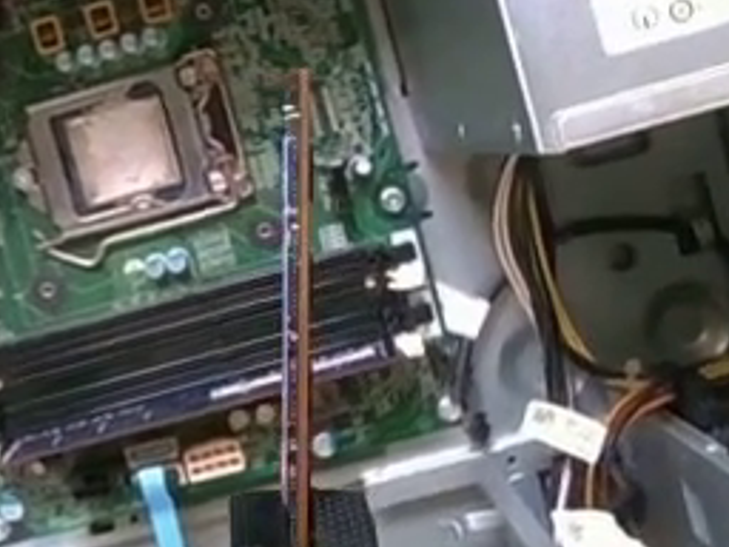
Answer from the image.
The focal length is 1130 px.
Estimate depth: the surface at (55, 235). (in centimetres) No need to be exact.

37

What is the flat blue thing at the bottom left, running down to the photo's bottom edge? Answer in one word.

Cable

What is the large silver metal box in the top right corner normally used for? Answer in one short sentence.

It supplies electrical power to the computer's parts.

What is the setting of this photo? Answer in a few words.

Inside an open computer case

